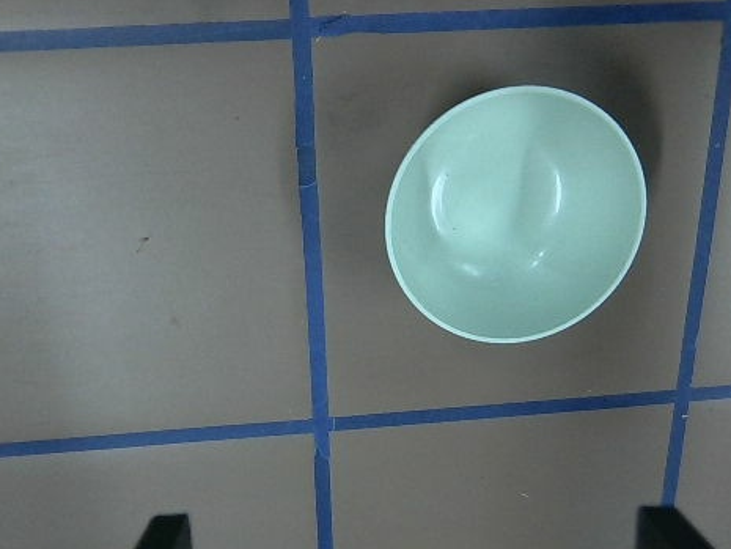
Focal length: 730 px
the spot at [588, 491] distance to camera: 504 millimeters
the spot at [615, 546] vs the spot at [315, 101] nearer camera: the spot at [315, 101]
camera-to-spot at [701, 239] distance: 445 millimeters
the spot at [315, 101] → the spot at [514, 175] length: 118 millimeters
